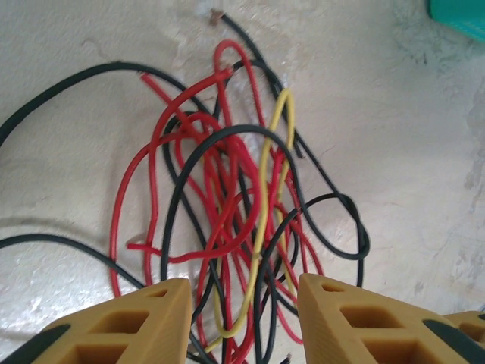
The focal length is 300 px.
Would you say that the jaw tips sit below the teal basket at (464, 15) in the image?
Yes.

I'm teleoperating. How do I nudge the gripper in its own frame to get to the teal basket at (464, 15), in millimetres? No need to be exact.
Approximately 185 mm right, 88 mm up and 212 mm forward.

